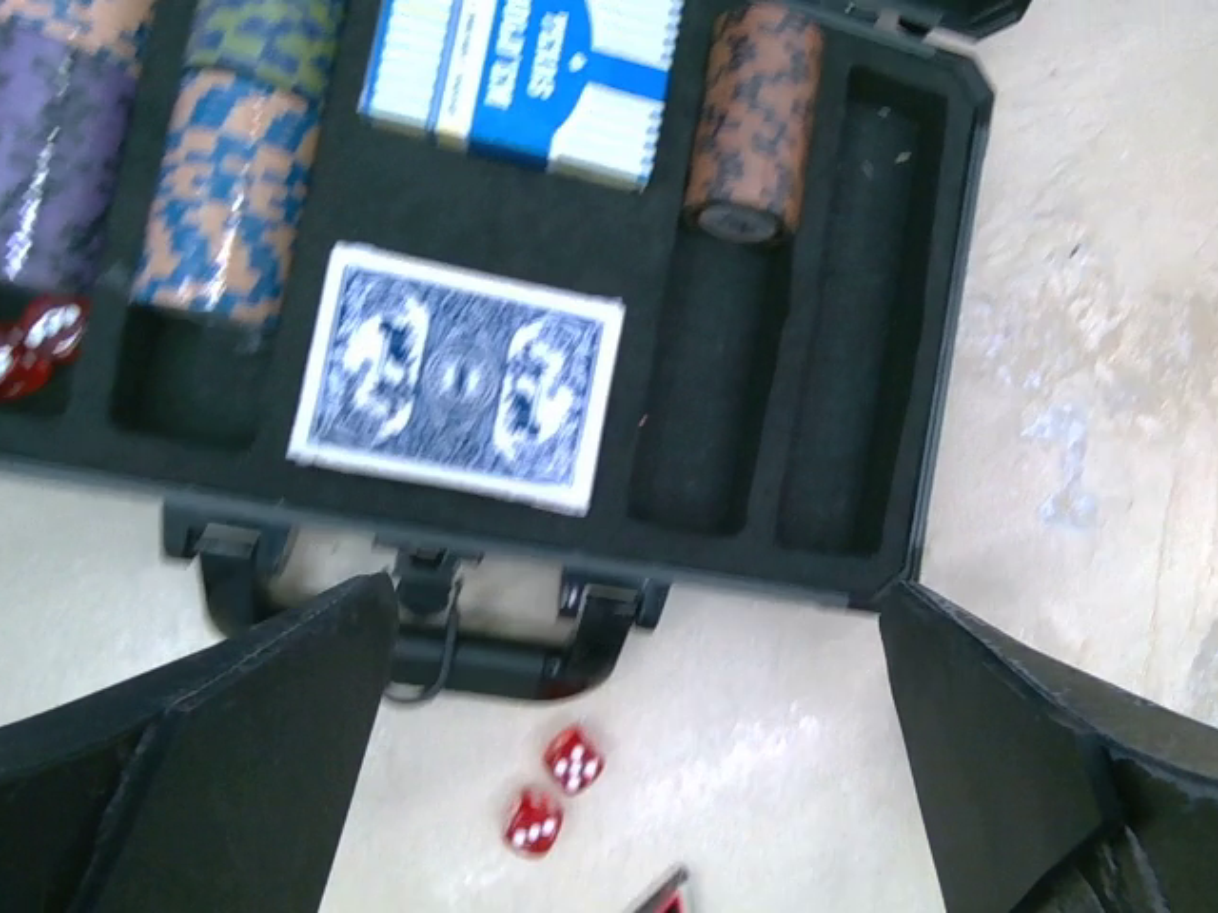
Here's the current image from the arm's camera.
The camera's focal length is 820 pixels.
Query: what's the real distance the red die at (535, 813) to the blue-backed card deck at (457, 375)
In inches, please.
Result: 6.4 inches.
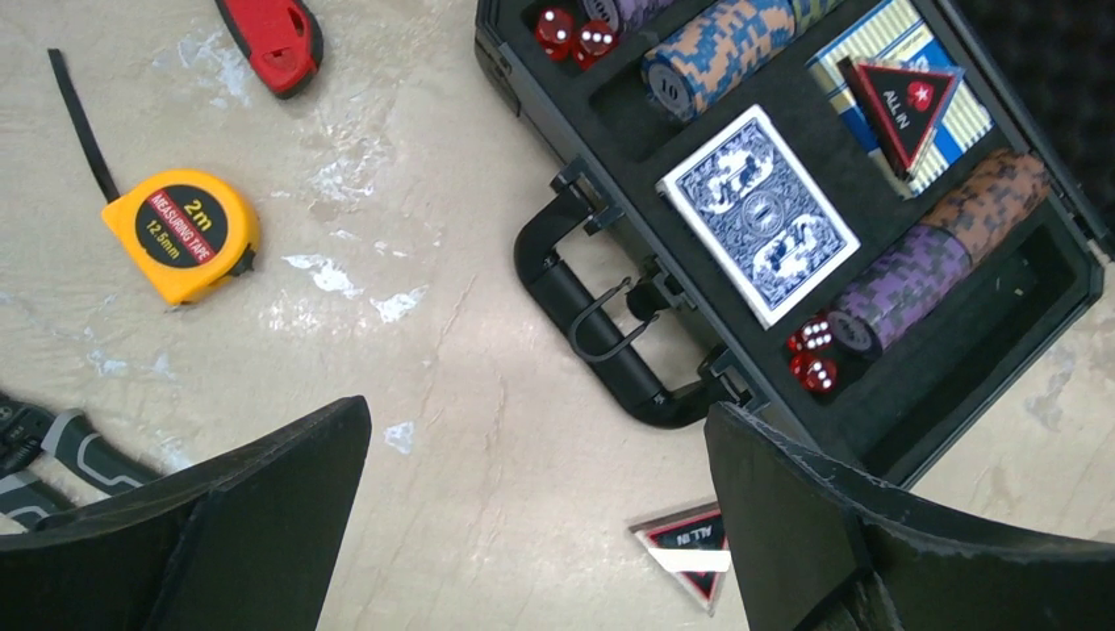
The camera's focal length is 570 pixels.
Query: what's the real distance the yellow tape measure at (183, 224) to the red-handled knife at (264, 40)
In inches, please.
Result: 3.9 inches.
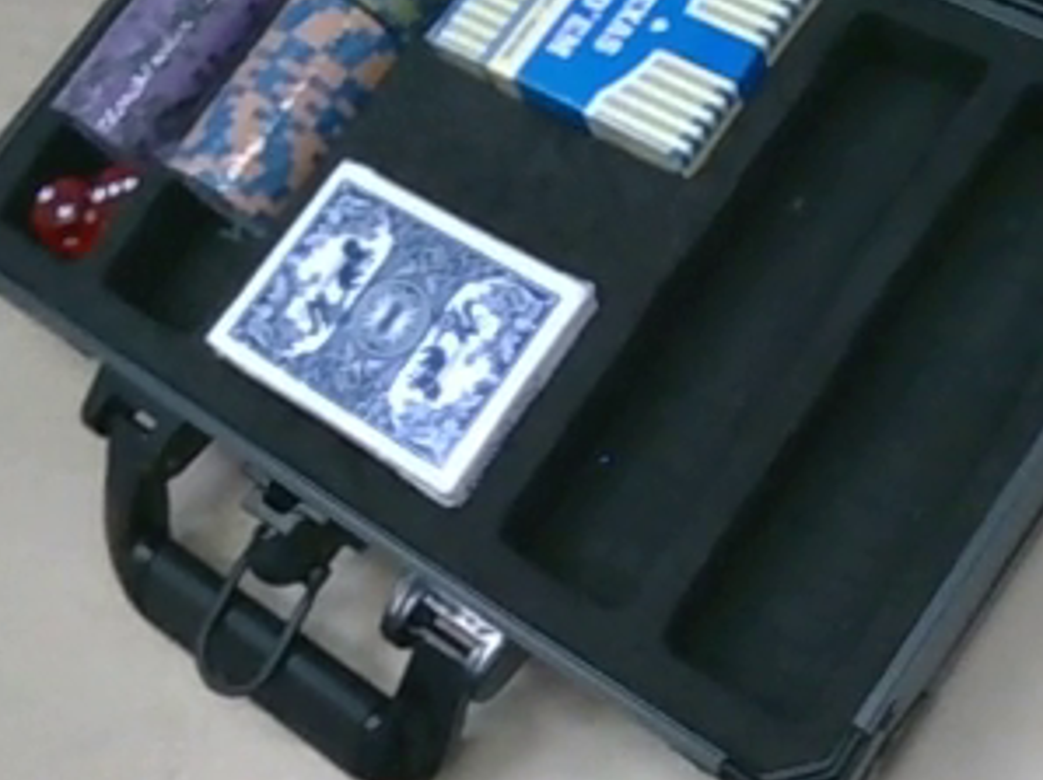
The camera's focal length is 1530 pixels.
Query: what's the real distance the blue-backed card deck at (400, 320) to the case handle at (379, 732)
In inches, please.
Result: 4.3 inches.
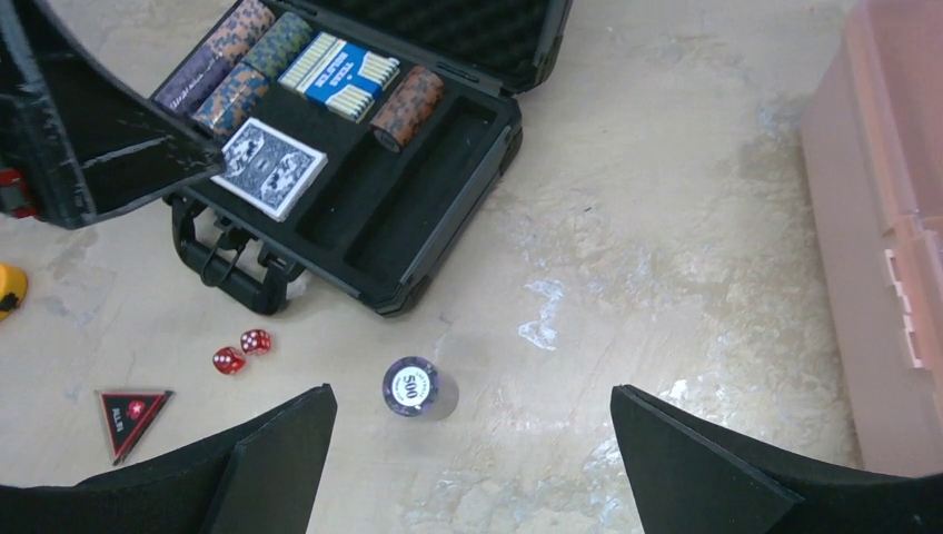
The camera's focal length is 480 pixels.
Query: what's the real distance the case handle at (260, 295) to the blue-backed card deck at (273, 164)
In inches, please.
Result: 4.4 inches.
